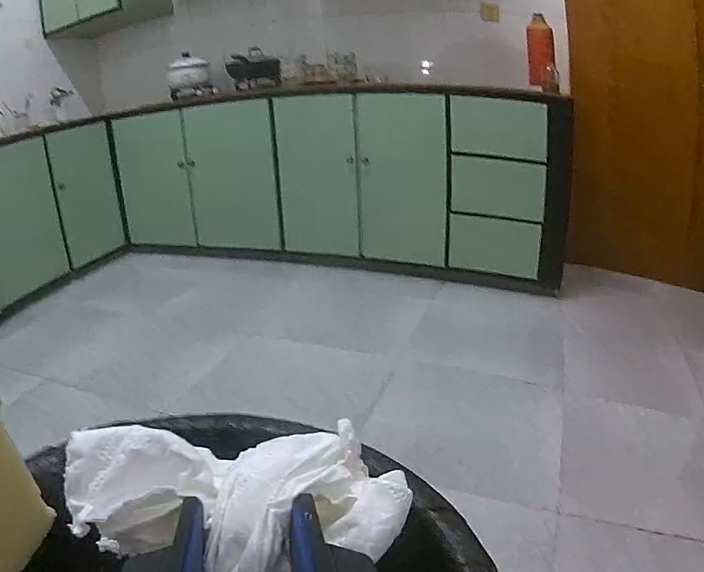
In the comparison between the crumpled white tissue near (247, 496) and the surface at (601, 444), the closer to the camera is the crumpled white tissue near (247, 496).
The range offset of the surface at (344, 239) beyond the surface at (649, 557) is 1.40 m.
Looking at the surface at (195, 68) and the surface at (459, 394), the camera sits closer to the surface at (459, 394).
